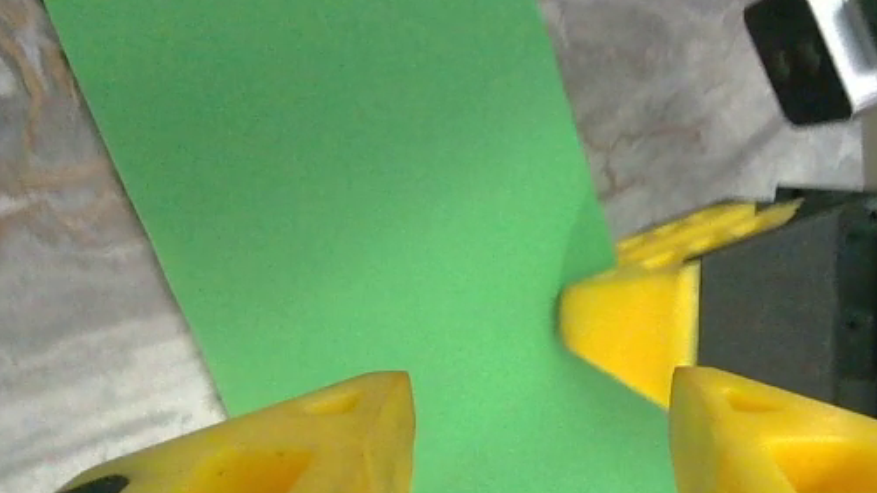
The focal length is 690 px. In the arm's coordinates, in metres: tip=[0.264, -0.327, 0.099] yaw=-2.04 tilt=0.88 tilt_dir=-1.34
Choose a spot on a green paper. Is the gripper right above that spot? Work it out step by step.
Green paper: pixel (329, 131)
Where the gripper would land: (291, 325)
Gap right in the picture: about 0.008 m
Gap up in the picture: about 0.044 m
Picture right, in the arm's axes = (cos(yaw), sin(yaw)) = (cos(-2.04), sin(-2.04)) = (-0.452, -0.892)
Picture up, in the arm's axes = (-sin(yaw), cos(yaw)) = (0.892, -0.452)
Move = gap right * picture right + gap up * picture up = 0.008 * (-0.452, -0.892) + 0.044 * (0.892, -0.452) = (0.036, -0.027) m
Goal = tip + move = (0.264, -0.327) + (0.036, -0.027) = (0.300, -0.354) m
Distance to move = sqrt(0.036^2 + (-0.027)^2) = 0.045 m
Lined up (within 0.02 m)? 0.045 >= 0.02, so no
